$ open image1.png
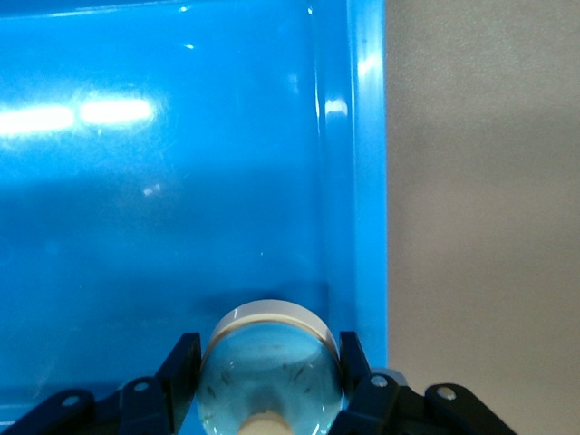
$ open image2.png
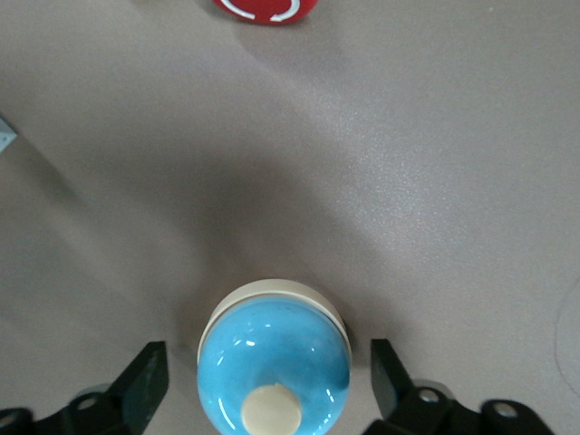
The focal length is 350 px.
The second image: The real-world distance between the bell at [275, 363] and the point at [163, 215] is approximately 7 cm.
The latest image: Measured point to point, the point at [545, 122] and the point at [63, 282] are 21 cm apart.
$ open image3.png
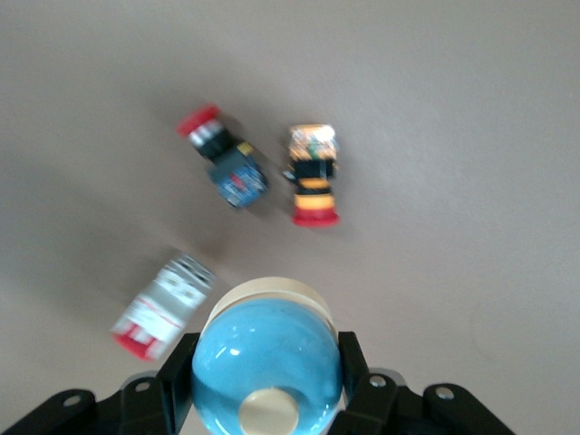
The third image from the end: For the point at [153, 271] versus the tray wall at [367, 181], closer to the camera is the tray wall at [367, 181].
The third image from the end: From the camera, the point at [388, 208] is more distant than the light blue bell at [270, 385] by 5 cm.
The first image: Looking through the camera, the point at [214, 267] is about 18 cm away.
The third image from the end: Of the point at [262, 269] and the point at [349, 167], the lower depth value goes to the point at [349, 167].
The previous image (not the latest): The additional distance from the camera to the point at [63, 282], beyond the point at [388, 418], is 6 cm.
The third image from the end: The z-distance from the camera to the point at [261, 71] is 16 cm.
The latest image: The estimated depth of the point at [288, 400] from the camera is 11 cm.
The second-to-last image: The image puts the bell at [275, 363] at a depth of 11 cm.
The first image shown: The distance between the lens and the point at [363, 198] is 14 cm.
